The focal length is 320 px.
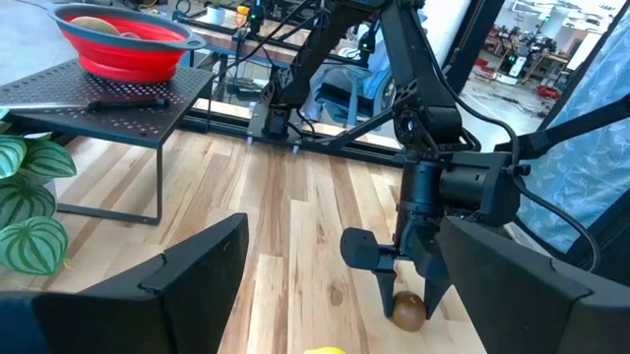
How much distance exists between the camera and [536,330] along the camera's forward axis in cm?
6.6

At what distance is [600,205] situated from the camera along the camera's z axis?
6.308 feet

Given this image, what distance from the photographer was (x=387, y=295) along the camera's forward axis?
1.332ft

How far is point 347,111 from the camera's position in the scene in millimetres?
2136

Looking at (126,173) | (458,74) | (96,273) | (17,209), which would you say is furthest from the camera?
(458,74)

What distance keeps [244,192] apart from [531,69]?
5992 mm

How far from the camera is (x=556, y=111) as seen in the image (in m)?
2.27

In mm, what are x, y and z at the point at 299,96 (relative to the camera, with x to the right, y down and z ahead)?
(-37, -176, 679)

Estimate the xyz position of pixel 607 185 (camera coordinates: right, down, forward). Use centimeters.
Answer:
(174.6, 3.5, 189.4)

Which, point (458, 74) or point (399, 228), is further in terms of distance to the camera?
point (458, 74)

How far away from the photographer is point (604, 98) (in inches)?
76.50

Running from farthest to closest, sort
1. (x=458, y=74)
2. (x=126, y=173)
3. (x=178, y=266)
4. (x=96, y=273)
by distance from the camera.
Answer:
(x=458, y=74), (x=126, y=173), (x=96, y=273), (x=178, y=266)

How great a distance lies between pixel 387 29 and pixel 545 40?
5897 millimetres

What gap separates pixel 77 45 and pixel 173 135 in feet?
0.81

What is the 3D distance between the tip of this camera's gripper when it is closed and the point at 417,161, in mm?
293

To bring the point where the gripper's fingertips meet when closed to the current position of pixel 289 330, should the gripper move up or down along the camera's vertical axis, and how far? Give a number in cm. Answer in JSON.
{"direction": "down", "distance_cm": 15.8}

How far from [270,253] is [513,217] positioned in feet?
1.03

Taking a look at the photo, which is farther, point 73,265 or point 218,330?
point 73,265

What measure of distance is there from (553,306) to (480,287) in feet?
0.07

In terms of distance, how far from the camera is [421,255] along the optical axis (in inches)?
14.09

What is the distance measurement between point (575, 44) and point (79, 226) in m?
6.31

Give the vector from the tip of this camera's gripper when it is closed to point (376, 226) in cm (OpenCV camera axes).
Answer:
(9.8, 6.7, 47.2)

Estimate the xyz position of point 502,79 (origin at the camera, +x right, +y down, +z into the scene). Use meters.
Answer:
(3.089, -1.674, 5.266)

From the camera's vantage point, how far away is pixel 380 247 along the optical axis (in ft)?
1.31

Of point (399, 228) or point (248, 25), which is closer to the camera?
point (399, 228)

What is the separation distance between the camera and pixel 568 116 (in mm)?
2134

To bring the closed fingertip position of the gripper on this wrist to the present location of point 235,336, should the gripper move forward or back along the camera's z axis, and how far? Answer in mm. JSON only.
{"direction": "forward", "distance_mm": 240}
